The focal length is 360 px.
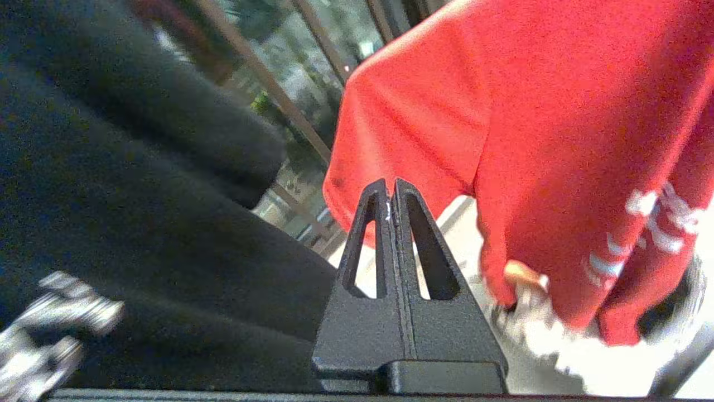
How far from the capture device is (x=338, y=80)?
74.2 cm
